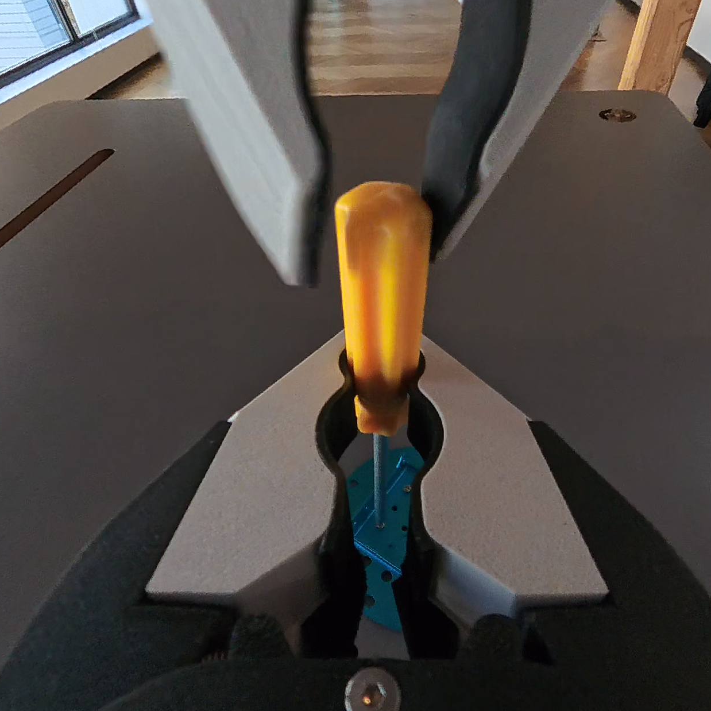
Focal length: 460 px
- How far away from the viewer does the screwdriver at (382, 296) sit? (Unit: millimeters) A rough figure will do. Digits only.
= 89
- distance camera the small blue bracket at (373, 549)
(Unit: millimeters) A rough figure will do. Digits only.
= 179
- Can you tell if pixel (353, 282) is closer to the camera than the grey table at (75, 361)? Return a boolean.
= true
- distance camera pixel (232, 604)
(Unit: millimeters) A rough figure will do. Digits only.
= 63
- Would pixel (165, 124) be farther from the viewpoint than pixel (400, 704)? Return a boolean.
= true
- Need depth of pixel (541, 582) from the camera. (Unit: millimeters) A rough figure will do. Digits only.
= 62
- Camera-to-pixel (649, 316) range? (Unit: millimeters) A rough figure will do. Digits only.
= 261
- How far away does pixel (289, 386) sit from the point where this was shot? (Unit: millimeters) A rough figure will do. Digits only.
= 108
